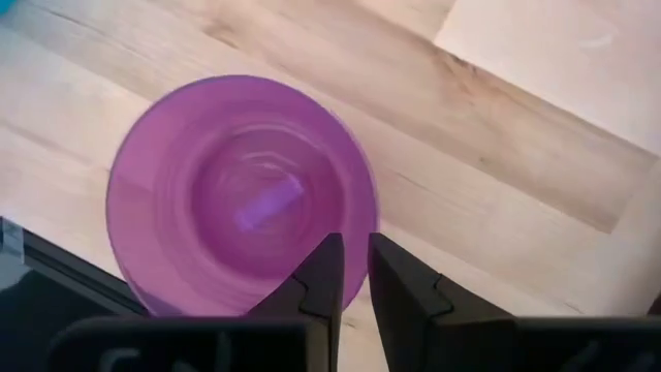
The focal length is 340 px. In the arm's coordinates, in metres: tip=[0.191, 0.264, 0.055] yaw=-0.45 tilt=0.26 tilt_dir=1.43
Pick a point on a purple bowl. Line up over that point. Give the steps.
Purple bowl: at (242, 180)
Spot straight below the gripper: (359, 219)
Offset right in the picture ≈ -0.054 m
Offset up in the picture ≈ 0.017 m
Picture right, in the arm's axes = (cos(yaw), sin(yaw)) = (cos(-0.45), sin(-0.45)) = (0.900, -0.435)
Picture up, in the arm's axes = (-sin(yaw), cos(yaw)) = (0.435, 0.900)
Move = offset right × picture right + offset up × picture up = -0.054 × (0.900, -0.435) + 0.017 × (0.435, 0.900) = (-0.041, 0.039) m
Target = tip + move = (0.191, 0.264) + (-0.041, 0.039) = (0.150, 0.303) m
Length of the move = √((-0.041)² + 0.039²) = 0.057 m
Lined up already (within 0.02 m)? 0.057 ≥ 0.02, so no
